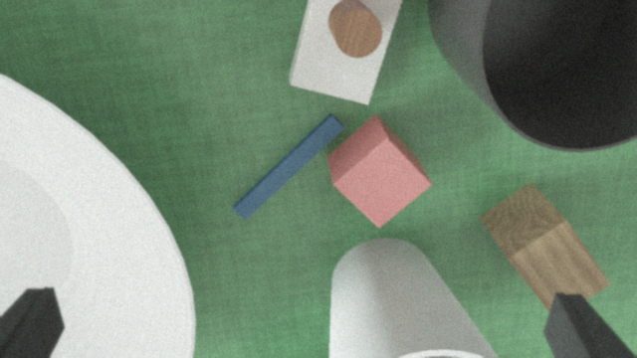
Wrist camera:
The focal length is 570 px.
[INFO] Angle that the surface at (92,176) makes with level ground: 43°
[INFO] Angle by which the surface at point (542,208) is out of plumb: 0°
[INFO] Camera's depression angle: 64°
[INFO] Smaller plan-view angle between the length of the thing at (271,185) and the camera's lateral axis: 44°
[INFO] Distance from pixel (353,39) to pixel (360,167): 6.6 cm
